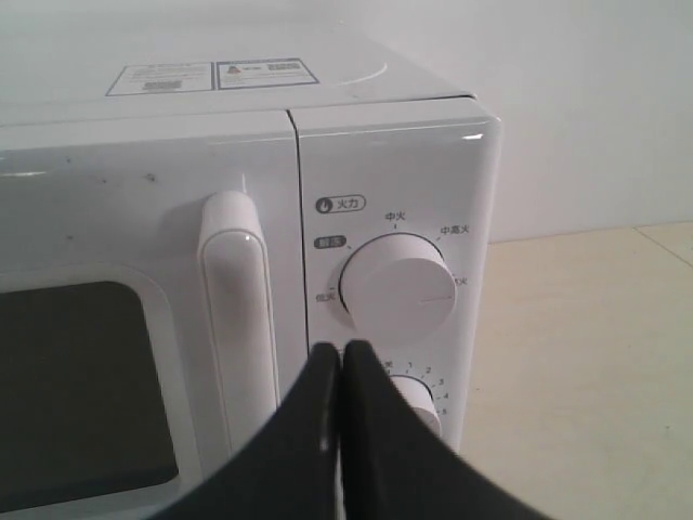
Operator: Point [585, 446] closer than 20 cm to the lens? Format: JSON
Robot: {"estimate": false}
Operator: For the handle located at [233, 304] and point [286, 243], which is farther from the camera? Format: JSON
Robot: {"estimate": "point [286, 243]"}
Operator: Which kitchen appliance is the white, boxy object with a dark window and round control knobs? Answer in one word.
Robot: Microwave
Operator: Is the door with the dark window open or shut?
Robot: Shut
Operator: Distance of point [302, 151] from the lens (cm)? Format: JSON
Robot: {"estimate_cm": 19.0}
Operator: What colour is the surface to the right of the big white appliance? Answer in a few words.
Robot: Light beige or tan
